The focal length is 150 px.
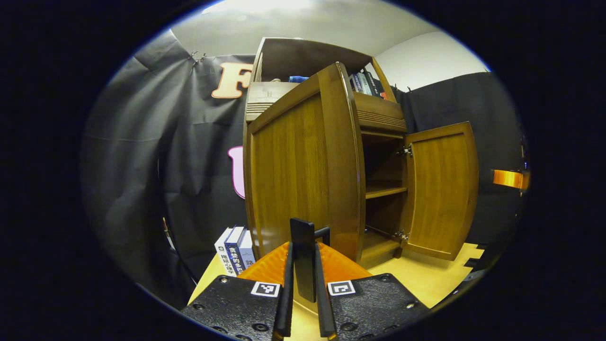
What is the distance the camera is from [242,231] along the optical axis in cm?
40.4

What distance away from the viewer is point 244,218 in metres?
0.62

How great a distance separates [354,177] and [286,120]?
0.467 ft

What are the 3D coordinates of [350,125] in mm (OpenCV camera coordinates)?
(44, -50, 127)

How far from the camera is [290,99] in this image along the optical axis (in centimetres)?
19.6

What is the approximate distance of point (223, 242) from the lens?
31.4cm

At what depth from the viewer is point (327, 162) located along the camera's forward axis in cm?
14.9

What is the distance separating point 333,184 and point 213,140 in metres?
0.60

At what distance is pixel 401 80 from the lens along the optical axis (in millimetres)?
1057

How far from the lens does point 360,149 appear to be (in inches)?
5.01

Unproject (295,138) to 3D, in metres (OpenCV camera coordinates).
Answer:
(-0.009, -0.052, 0.193)

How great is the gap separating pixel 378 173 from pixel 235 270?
665mm

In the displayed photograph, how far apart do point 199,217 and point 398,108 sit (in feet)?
3.00

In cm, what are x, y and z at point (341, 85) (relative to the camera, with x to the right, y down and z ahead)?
(4.0, -10.3, 12.7)

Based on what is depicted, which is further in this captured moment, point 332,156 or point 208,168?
point 208,168

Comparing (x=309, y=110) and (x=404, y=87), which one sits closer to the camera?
(x=309, y=110)

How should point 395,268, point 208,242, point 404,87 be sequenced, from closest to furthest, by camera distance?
point 395,268 → point 208,242 → point 404,87

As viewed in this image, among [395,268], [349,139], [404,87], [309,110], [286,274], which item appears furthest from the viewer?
[404,87]

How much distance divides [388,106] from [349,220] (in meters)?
0.49

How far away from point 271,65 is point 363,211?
81.3 cm

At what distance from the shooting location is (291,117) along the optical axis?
0.20 metres

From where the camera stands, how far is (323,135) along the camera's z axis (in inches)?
6.06

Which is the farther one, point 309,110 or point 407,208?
point 407,208
